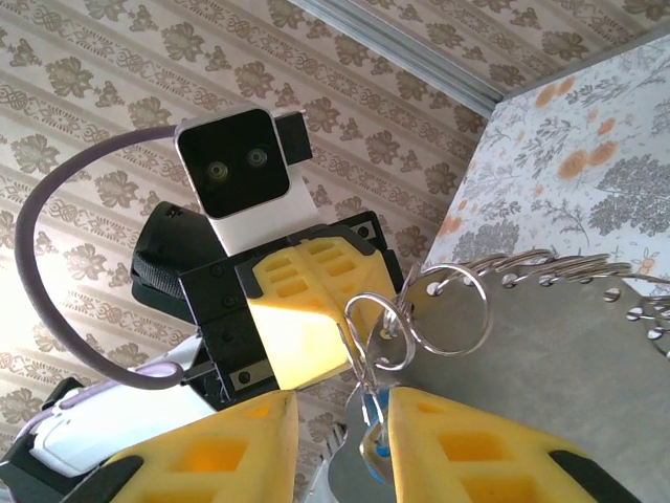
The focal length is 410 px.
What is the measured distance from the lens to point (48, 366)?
72.6 cm

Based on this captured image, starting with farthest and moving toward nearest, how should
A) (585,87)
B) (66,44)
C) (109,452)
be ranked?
(66,44), (585,87), (109,452)

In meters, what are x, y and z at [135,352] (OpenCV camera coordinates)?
(-0.377, 0.188, 0.755)

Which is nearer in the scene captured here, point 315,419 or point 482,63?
point 482,63

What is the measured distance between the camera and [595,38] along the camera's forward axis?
561 mm

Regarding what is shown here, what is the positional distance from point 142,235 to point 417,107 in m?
0.68

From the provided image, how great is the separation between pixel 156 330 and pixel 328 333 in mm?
731

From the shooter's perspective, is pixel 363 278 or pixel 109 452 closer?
pixel 363 278

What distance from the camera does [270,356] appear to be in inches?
5.30

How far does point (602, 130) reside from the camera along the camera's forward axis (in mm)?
486

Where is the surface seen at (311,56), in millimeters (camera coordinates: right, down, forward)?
(-50, -363, 757)

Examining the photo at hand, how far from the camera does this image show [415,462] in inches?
2.60

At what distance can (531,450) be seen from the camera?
6.3cm

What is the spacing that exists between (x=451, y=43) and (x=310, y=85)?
264 mm

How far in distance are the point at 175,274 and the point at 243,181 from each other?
3.78 inches

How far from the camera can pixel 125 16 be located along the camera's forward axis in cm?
68.8

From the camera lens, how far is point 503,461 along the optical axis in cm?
6.4

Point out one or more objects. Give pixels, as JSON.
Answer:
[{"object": "blue key", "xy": [375, 453]}]
